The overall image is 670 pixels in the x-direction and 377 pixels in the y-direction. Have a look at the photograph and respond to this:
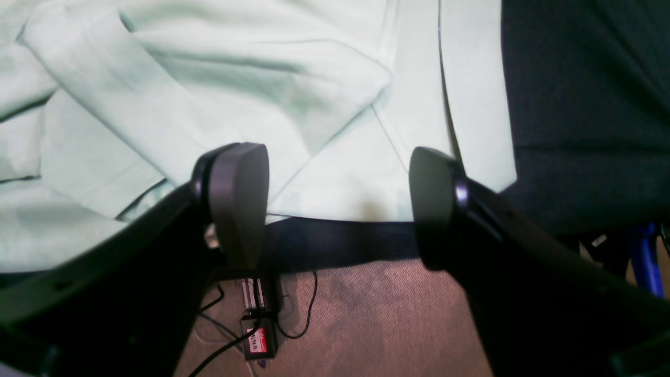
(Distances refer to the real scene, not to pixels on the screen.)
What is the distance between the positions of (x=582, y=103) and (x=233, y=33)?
0.767 feet

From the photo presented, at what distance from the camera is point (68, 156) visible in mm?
169

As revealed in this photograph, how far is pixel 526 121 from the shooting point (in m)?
0.19

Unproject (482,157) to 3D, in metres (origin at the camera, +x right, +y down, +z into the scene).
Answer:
(0.098, -0.021, 0.191)

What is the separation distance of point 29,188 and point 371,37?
23.8 centimetres

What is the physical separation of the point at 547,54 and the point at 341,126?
0.485 ft

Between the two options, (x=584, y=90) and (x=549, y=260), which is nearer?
(x=549, y=260)

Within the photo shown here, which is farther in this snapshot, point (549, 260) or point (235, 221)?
point (235, 221)

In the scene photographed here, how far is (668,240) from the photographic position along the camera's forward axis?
0.23 meters

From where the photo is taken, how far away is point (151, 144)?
0.17 m

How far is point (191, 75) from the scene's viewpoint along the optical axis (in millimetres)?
165

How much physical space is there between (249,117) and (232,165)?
0.11m

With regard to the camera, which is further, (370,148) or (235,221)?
(370,148)

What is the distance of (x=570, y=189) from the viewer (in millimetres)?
196

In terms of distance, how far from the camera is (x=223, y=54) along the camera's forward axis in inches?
6.54

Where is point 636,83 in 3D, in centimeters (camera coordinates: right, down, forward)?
(20.7, -7.3, 19.4)

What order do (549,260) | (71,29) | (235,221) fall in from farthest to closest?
(71,29) > (235,221) > (549,260)

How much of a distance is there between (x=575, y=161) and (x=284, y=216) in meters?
0.20

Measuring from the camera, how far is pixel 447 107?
189 mm

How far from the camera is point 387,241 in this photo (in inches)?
7.53

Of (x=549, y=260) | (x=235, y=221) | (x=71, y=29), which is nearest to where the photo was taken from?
(x=549, y=260)

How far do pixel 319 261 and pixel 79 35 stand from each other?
0.633ft

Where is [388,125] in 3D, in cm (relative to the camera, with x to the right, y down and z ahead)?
(3.4, -4.1, 18.6)
